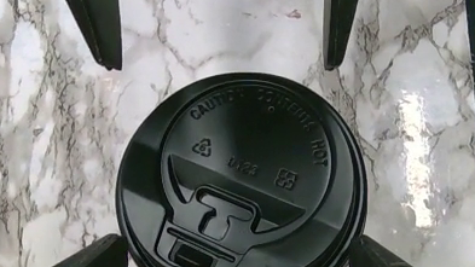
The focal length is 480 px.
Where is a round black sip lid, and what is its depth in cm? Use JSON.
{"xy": [242, 184], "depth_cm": 15.7}
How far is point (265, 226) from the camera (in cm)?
15.2
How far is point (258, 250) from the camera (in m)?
0.149
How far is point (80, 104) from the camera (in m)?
0.308
